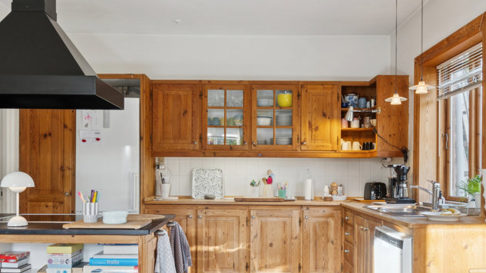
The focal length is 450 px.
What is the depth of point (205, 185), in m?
4.697
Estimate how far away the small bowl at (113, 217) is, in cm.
247.0
